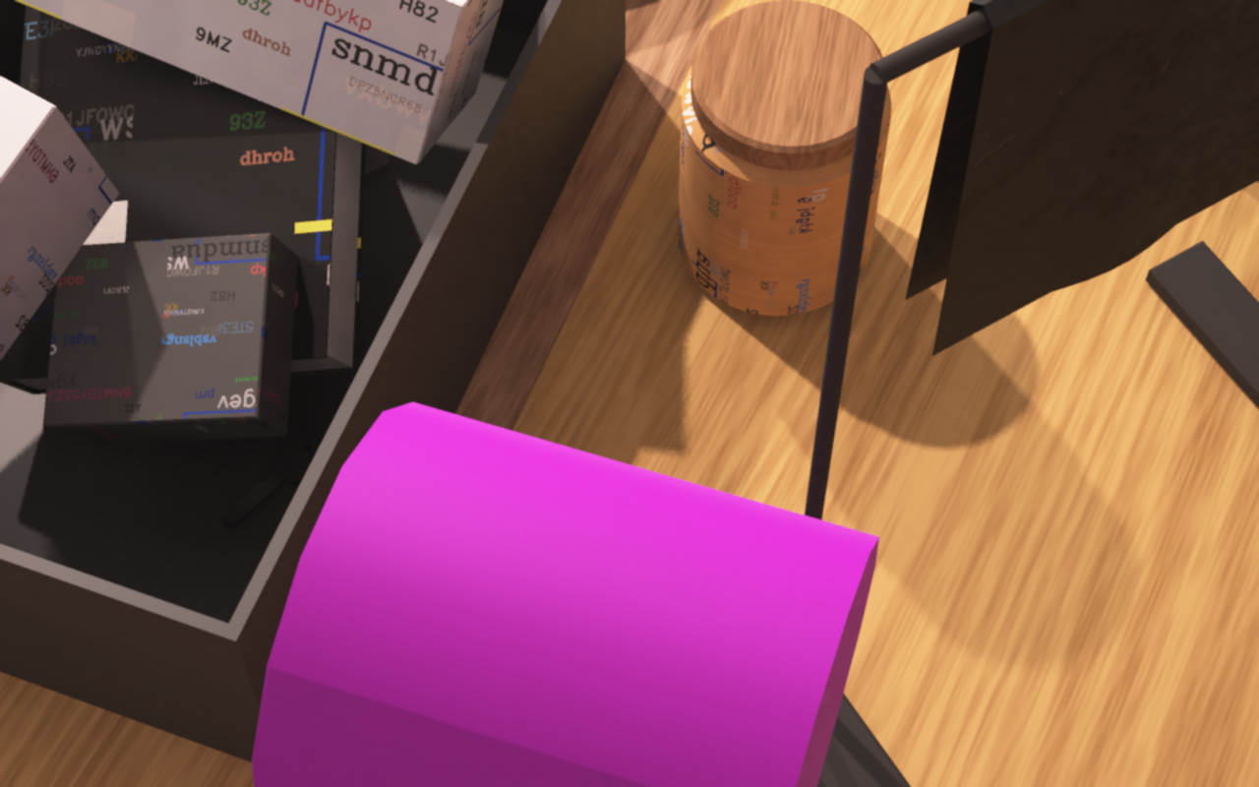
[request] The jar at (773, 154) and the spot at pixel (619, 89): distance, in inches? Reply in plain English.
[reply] Around 7.1 inches, point to point.
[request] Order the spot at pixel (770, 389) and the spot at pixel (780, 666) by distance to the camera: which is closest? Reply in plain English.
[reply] The spot at pixel (780, 666) is in front.
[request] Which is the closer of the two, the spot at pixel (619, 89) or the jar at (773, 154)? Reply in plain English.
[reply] The jar at (773, 154).
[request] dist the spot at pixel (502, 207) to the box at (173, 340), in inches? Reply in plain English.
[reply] Roughly 6.0 inches.
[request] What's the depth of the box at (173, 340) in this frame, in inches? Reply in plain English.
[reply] 34.0 inches, roughly.
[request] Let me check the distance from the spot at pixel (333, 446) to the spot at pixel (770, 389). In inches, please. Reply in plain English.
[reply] Approximately 9.0 inches.
